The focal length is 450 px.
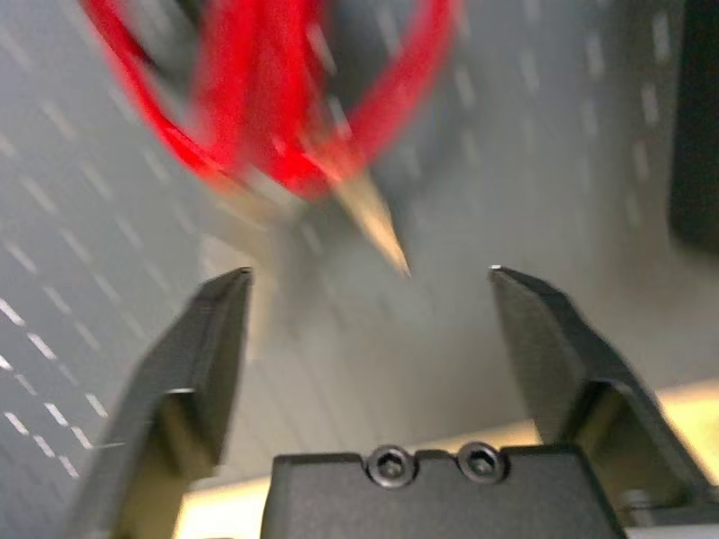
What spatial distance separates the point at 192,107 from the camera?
0.170 m

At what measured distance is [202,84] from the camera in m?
0.165
